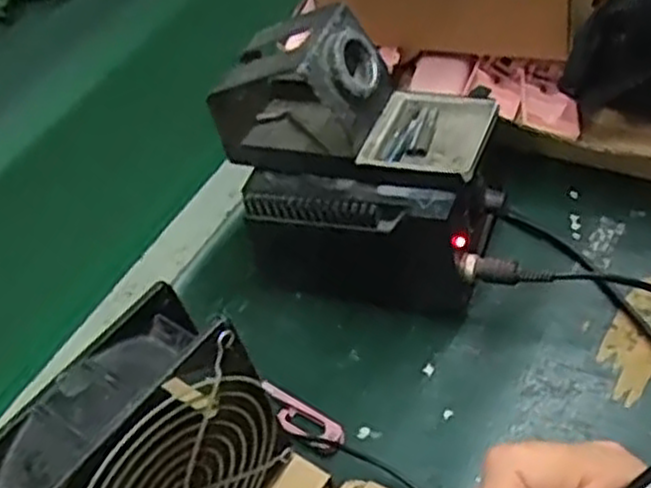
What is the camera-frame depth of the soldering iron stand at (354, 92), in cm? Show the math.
Edges: (208, 96), (497, 112)
Real span across the line of sight ≈ 17.6 cm
Span in the image = √((497 − 208)² + (112 − 96)²) = 289 px
Focal length ≈ 780 px
Distance = focal length × real span ÷ span in the image = 780 × 17.6 ÷ 289 = 47.5 cm
